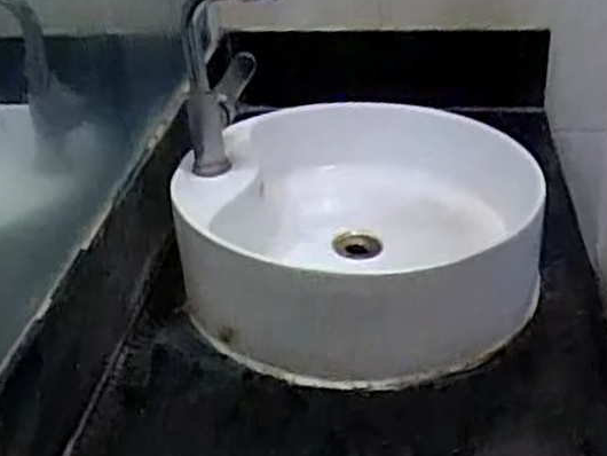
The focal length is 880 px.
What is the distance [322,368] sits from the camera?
101.9cm

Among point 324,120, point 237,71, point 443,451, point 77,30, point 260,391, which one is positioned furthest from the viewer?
point 77,30

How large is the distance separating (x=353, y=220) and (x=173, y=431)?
0.376 m

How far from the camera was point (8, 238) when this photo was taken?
1.105 metres

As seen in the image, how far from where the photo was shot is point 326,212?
46.13 inches

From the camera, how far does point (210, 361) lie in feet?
3.311

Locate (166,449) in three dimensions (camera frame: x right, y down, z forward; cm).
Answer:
(-13.7, 22.2, 89.4)

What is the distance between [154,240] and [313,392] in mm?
291

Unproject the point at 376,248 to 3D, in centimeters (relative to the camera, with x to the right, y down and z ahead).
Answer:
(9.4, 2.6, 114.4)

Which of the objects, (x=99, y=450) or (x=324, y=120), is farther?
(x=324, y=120)

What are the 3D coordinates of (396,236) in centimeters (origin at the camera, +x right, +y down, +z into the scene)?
(11.7, 1.1, 110.5)

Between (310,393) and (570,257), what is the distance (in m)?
0.520

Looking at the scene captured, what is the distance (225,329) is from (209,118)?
26.3 centimetres

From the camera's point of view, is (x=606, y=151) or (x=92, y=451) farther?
(x=606, y=151)

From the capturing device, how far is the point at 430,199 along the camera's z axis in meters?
1.126

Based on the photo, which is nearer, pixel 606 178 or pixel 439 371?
pixel 439 371

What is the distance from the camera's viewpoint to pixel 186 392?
3.195 feet

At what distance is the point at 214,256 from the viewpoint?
3.232ft

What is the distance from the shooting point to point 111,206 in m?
1.074

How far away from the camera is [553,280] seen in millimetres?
1264

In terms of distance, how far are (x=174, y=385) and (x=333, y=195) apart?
0.342 metres

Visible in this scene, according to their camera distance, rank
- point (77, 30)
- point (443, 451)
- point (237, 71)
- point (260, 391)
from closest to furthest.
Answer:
1. point (443, 451)
2. point (260, 391)
3. point (237, 71)
4. point (77, 30)

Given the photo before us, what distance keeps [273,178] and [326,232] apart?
10.1 cm
